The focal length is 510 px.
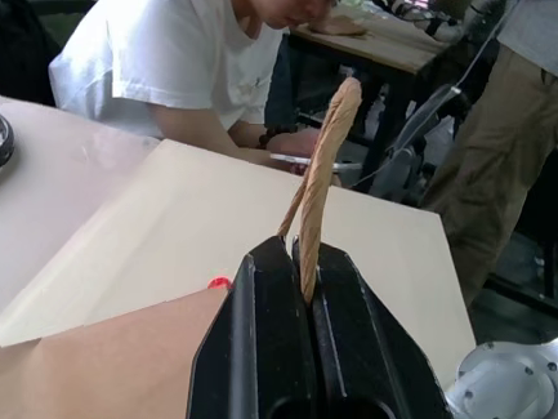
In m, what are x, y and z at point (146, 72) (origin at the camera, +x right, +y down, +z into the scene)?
(-0.190, -0.196, 0.731)

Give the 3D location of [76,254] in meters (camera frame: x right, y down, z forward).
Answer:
(-0.180, 0.040, 0.444)

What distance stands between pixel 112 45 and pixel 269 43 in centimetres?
32.7

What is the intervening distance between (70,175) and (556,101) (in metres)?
1.120

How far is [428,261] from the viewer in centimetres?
53.8

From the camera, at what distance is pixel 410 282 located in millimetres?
496

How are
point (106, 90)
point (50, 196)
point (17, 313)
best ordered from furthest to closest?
1. point (106, 90)
2. point (50, 196)
3. point (17, 313)

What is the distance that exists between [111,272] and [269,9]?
0.525 meters

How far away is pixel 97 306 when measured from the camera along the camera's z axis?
15.47 inches

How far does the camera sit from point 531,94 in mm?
1241

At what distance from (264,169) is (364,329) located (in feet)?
2.102

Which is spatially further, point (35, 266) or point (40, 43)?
point (40, 43)

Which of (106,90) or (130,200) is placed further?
(106,90)

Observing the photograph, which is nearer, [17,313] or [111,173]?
[17,313]

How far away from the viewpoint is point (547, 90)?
122.2 cm

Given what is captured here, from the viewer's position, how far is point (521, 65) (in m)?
1.240

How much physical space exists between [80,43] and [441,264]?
61.9 centimetres

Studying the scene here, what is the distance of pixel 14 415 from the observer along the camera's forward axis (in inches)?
10.47

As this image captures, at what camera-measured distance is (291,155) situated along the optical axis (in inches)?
35.15

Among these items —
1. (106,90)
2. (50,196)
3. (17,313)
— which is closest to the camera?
(17,313)

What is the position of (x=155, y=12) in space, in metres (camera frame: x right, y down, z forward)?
(-0.178, -0.283, 0.734)

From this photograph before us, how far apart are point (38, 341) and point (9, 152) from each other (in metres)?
0.284

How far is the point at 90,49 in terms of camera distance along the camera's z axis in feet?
2.505
